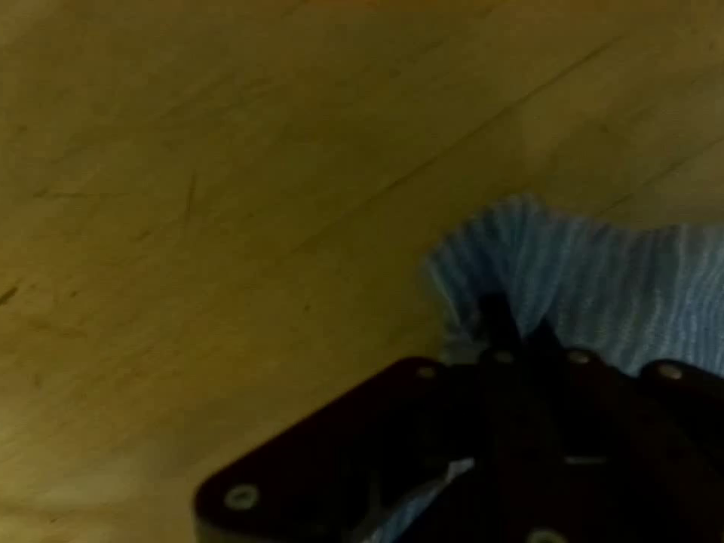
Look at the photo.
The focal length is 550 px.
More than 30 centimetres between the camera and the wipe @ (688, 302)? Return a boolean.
False
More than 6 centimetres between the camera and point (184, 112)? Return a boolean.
True
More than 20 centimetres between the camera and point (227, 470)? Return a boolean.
False
